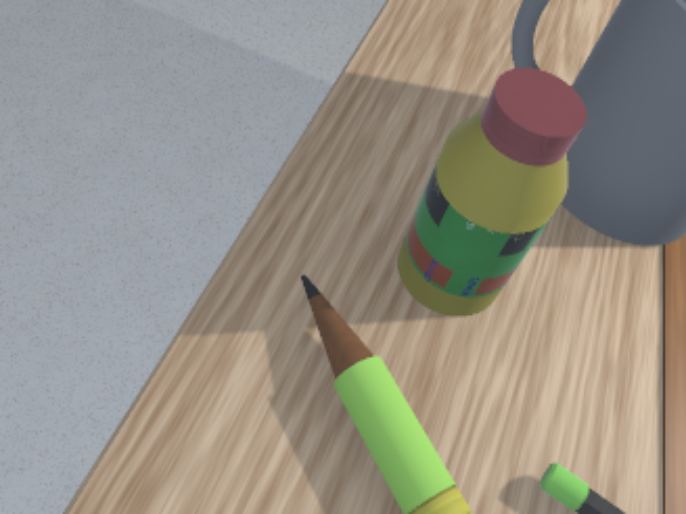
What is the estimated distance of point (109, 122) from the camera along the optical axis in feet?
4.846

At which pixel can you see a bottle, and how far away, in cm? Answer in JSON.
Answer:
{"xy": [490, 193], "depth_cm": 22.1}

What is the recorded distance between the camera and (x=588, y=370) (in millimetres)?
274

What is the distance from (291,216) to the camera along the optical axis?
291mm

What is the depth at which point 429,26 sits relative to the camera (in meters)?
0.379

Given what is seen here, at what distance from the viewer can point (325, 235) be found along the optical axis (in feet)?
0.947

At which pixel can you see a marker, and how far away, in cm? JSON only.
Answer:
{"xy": [390, 427], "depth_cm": 22.8}

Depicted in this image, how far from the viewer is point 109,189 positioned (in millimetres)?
1385

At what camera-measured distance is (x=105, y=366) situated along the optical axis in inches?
46.84
